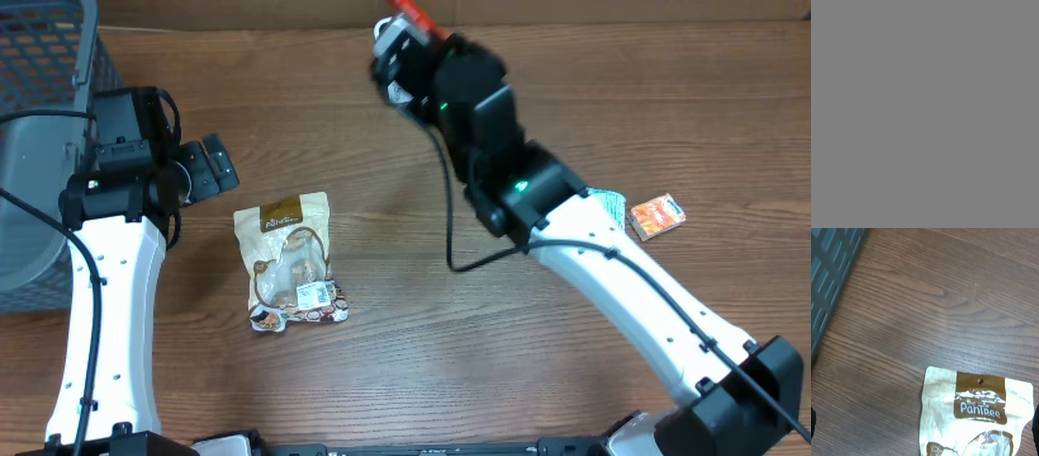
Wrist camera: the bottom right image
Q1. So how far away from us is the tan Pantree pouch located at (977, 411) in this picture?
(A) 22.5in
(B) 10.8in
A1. B

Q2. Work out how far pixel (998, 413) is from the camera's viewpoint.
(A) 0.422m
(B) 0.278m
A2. B

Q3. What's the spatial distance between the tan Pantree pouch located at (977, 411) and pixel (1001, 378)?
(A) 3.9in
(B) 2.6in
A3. B

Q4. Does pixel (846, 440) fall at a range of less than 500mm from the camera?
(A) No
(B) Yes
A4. B

